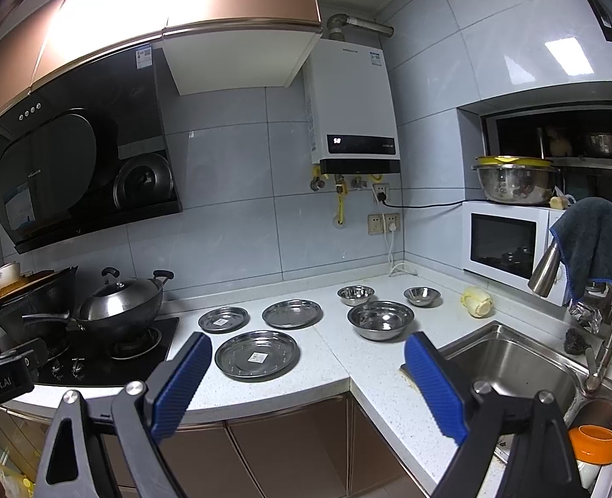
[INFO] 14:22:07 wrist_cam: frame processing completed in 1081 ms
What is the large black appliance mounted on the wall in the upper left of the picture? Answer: It is a cooker hood.
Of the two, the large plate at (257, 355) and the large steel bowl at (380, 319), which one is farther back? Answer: large steel bowl
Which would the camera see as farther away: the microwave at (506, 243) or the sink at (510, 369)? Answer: microwave
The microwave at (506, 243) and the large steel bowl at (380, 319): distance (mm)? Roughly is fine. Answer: 435
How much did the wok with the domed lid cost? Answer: The photo cannot show its price.
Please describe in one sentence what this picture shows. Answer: The picture shows a kitchen with a pale corner worktop holding metal plates and bowls, with a hob to the left and a sink to the right.
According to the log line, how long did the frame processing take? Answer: The frame processing took 1081 ms.
